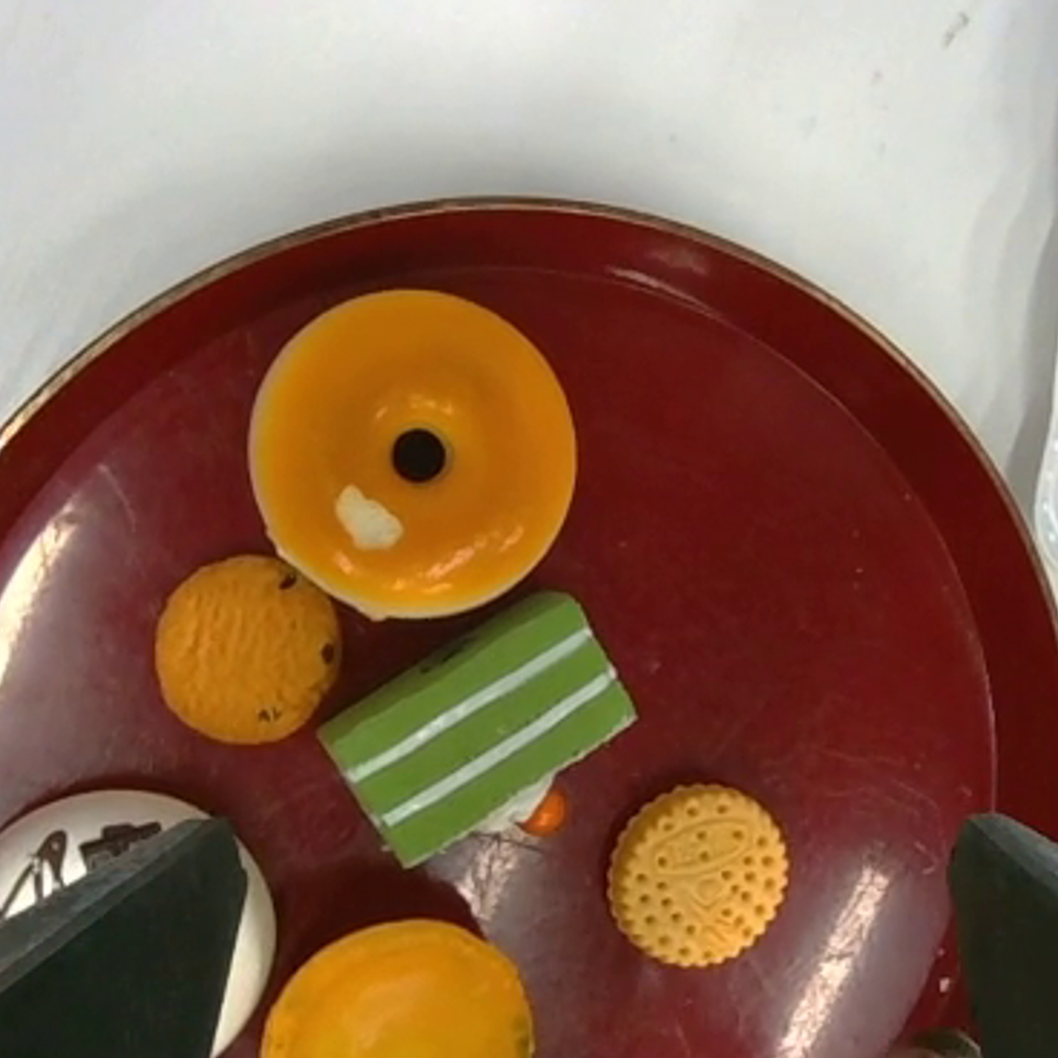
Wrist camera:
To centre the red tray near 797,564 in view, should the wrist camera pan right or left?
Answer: Right
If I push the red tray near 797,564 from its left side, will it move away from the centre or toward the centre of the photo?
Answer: Away from the centre
